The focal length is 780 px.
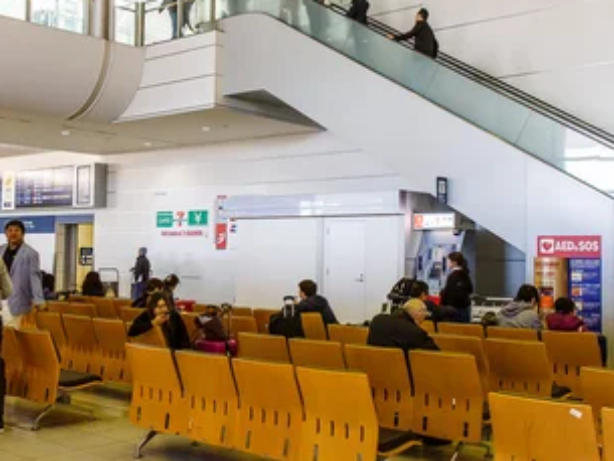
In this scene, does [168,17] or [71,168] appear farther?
[71,168]

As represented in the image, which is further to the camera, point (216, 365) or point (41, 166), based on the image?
point (41, 166)

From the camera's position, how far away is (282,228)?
13.8 meters

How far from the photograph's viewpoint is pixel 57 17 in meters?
12.0

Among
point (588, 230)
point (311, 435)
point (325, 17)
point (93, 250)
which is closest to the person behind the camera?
point (311, 435)

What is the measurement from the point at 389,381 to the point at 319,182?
335 inches

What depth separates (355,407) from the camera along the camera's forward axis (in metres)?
4.56

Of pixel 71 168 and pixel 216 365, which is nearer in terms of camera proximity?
pixel 216 365

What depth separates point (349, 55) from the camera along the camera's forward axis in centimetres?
1109

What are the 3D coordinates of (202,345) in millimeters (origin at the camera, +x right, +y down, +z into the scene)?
(-916, 1003, 6898)

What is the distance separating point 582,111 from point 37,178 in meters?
13.0

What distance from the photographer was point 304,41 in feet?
37.2

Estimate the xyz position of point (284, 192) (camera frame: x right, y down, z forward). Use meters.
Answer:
(-0.41, -0.71, 14.46)

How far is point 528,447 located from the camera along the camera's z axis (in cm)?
393

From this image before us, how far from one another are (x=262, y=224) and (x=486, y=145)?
529 centimetres

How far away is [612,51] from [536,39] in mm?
1205

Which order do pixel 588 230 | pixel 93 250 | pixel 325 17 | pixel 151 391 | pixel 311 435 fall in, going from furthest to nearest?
pixel 93 250
pixel 325 17
pixel 588 230
pixel 151 391
pixel 311 435

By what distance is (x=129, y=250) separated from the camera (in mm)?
17203

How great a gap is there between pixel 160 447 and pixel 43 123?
29.3ft

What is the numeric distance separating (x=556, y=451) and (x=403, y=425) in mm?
1876

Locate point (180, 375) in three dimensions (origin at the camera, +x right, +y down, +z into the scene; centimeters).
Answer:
(-89, 102, 554)

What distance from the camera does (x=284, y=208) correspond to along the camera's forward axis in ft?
44.5

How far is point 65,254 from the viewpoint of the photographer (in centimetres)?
1903
